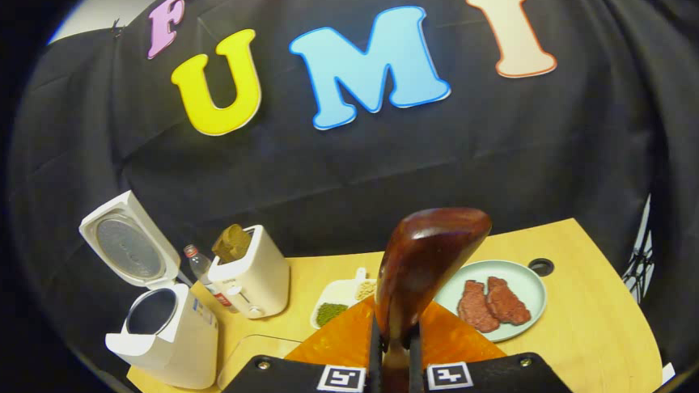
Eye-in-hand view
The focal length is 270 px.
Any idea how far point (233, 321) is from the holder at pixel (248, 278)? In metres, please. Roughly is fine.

0.20

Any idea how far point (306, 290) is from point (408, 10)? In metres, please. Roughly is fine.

0.79

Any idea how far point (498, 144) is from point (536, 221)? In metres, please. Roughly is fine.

0.27

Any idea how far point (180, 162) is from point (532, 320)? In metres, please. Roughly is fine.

1.00

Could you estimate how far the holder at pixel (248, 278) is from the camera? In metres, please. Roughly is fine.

0.47

